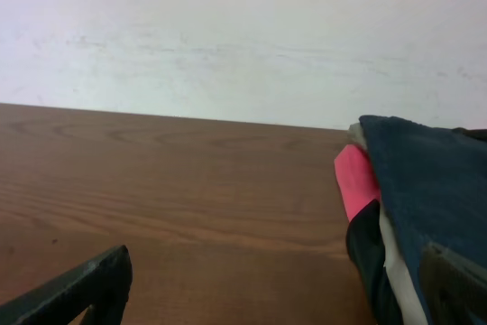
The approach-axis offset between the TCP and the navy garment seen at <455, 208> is 8.3 inches.
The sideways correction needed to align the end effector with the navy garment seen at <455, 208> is 8.2 inches to the right.
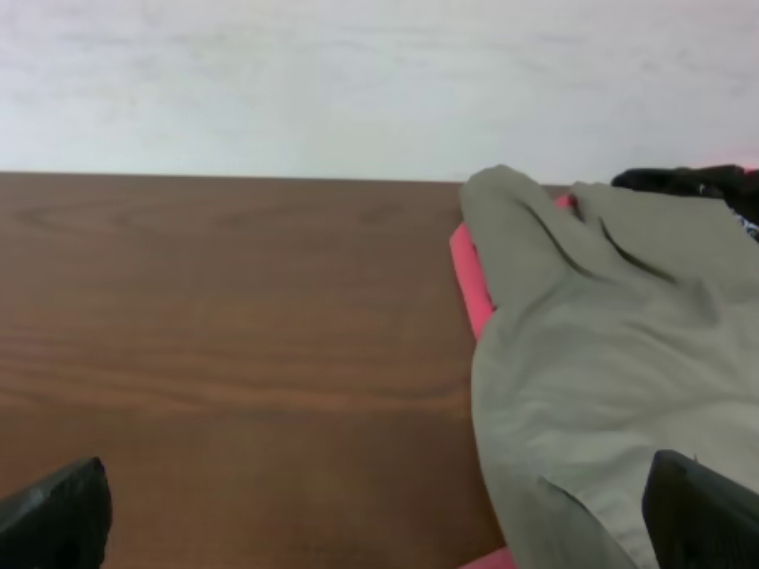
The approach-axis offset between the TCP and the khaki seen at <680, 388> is 7.5 inches.
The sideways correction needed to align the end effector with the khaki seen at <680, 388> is 6.9 inches to the right.
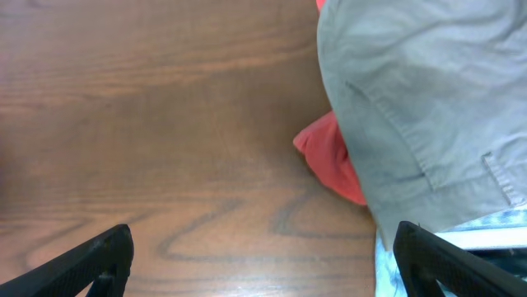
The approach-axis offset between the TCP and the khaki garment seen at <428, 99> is 7.8 inches.
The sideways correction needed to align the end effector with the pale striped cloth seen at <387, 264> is 4.7 inches to the right.
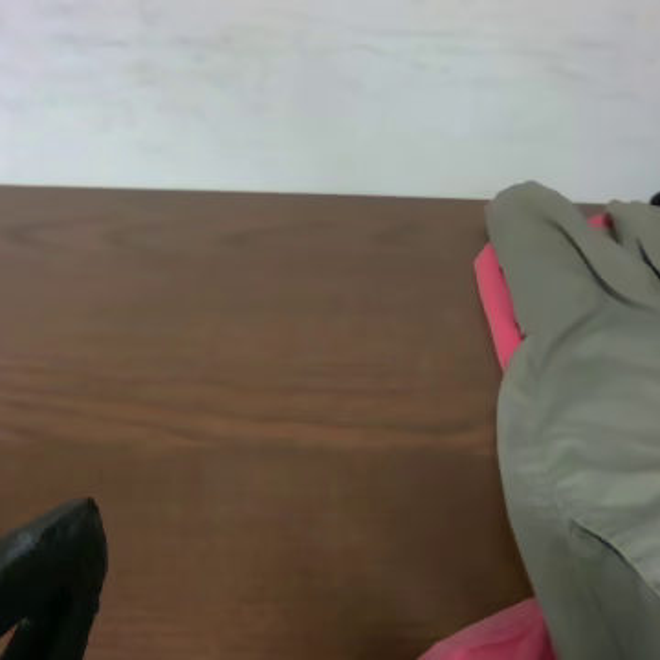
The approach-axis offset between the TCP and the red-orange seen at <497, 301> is 12.8 inches.
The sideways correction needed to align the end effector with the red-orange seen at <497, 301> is 2.9 inches to the right.
